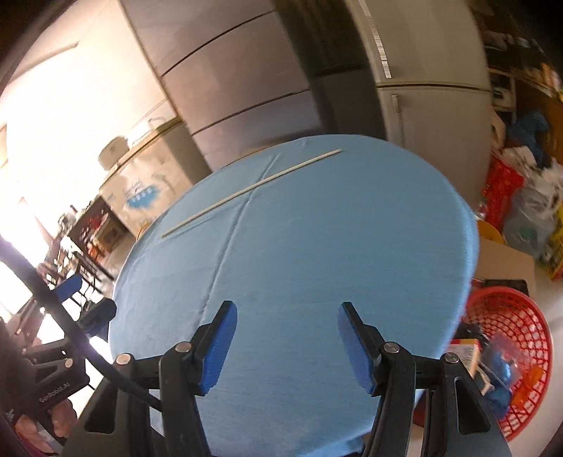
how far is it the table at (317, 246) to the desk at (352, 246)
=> From the table at (317, 246) to the desk at (352, 246) it is 5.2 centimetres.
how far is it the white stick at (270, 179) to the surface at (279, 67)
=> From the white stick at (270, 179) to the surface at (279, 67) it is 43.1 centimetres.
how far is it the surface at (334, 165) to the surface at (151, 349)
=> From the surface at (334, 165) to the surface at (151, 349) it is 53.0 centimetres.
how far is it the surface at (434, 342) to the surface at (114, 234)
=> From the surface at (434, 342) to the surface at (114, 234) it is 374.7 centimetres.
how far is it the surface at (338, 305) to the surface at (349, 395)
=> From the surface at (338, 305) to the surface at (349, 395) it is 10.6 centimetres.
